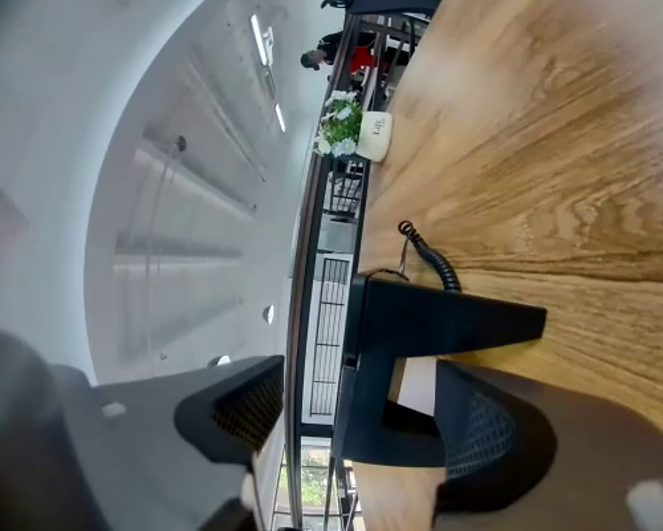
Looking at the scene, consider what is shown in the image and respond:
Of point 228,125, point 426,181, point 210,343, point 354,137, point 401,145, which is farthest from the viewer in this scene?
point 210,343

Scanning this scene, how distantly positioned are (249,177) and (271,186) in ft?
2.006

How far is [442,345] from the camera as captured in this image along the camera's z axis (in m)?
0.084

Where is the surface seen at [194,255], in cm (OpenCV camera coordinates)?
(-241.9, -17.0, 323.8)

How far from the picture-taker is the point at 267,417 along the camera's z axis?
0.239 feet

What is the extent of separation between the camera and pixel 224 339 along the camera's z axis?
4.310 m

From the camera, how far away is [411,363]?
21.1 centimetres

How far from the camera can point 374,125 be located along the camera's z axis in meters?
0.411

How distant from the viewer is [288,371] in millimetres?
744

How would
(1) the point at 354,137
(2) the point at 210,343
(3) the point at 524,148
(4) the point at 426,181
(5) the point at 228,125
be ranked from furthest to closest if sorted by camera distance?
(2) the point at 210,343
(5) the point at 228,125
(1) the point at 354,137
(4) the point at 426,181
(3) the point at 524,148

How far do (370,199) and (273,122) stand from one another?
5136 mm

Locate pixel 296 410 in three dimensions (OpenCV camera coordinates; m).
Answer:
(-0.164, 0.619, 0.753)

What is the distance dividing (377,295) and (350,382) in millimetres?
49

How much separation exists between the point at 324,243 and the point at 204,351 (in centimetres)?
376.9

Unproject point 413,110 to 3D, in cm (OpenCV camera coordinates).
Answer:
(14.2, -28.6, 29.4)

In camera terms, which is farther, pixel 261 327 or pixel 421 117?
pixel 261 327

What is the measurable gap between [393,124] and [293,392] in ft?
3.204

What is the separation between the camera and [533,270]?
0.264ft

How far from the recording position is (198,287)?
3.414 meters

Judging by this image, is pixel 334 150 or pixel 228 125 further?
pixel 228 125

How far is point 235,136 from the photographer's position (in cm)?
324.1

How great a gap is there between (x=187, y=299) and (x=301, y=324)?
3.357 meters

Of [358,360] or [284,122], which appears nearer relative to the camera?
[358,360]
